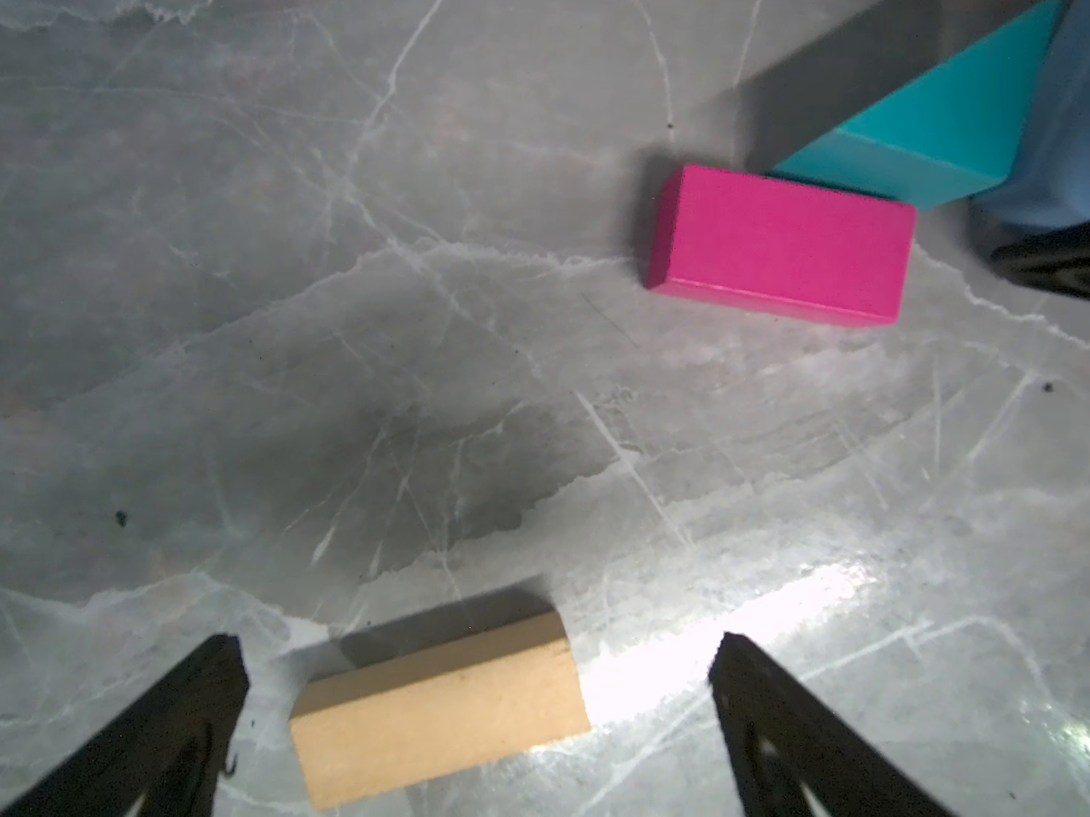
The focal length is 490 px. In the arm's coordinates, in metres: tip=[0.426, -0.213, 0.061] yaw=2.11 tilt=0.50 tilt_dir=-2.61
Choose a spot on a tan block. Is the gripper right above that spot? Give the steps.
Tan block: at (437, 713)
Spot straight below the gripper: (491, 574)
Gap right in the image: about -0.014 m
Gap up in the image: about -0.029 m
Image right, in the arm's axes = (cos(yaw), sin(yaw)) = (cos(2.11), sin(2.11)) = (-0.513, 0.858)
Image up, in the arm's axes = (-sin(yaw), cos(yaw)) = (-0.858, -0.513)
Move = gap right * image right + gap up * image up = -0.014 * (-0.513, 0.858) + (-0.029) * (-0.858, -0.513) = (0.032, 0.003) m
Goal = tip + move = (0.426, -0.213) + (0.032, 0.003) = (0.458, -0.210) m
Distance to move = sqrt(0.032^2 + 0.003^2) = 0.032 m
Lined up (within 0.02 m)? 0.032 >= 0.02, so no
